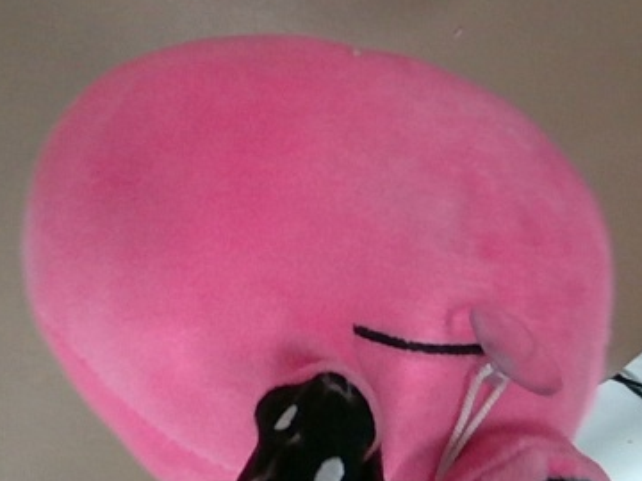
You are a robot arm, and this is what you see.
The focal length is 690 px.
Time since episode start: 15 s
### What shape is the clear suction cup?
Round, like a disc

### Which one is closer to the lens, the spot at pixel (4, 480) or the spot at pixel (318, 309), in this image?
spot at pixel (318, 309)

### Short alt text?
Close-up of a pink plush toy

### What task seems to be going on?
The camera is close over a soft toy, perhaps to pick it up, though no grasp is visible.

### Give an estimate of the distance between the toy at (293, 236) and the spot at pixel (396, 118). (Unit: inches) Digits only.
2.7

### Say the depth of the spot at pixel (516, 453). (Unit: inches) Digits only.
6.9

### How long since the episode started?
15 s

